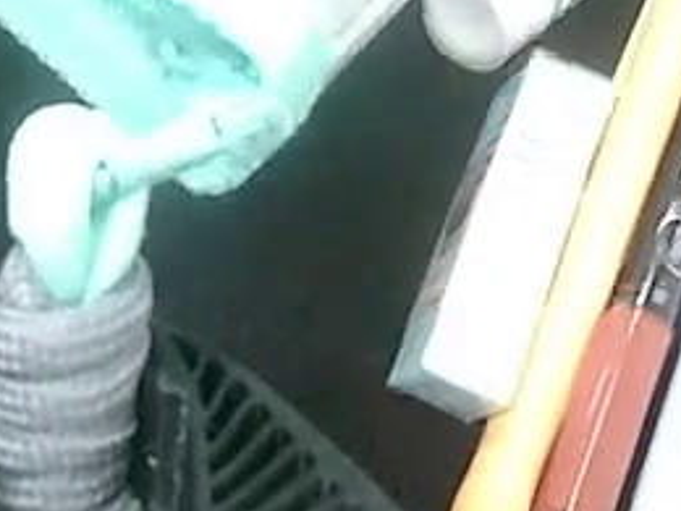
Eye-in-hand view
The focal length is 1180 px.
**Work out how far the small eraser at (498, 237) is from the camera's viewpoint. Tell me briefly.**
200 millimeters from the camera.

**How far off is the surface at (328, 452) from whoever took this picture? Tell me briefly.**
Depth: 113 millimeters.

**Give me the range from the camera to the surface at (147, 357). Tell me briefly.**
About 129 millimeters from the camera.

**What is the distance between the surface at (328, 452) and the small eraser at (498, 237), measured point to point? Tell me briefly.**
94 millimeters

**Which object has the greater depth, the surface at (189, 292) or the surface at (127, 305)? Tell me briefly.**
Farther: the surface at (189, 292)

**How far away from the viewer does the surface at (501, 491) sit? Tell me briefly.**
190 millimeters or so.

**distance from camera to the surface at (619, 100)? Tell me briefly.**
The surface at (619, 100) sits about 217 millimeters away.

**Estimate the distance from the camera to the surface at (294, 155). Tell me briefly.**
The camera is 205 millimeters from the surface at (294, 155).

